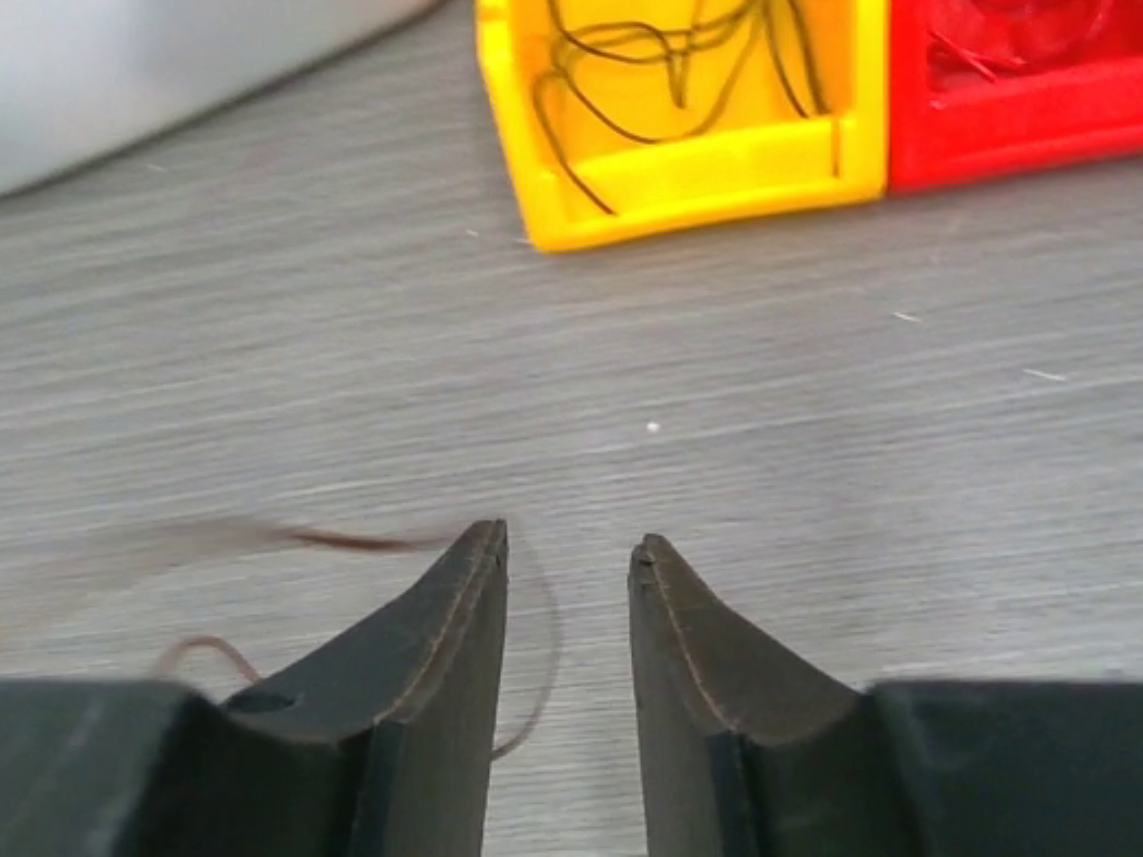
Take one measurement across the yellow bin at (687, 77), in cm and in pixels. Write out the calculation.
Real size ≈ 12.0 cm
Opposite edges: (488, 88), (886, 88)
Apparent size = 886 - 488 = 398 px
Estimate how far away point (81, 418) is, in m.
0.341
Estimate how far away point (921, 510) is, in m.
0.275
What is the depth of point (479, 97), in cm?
34.7
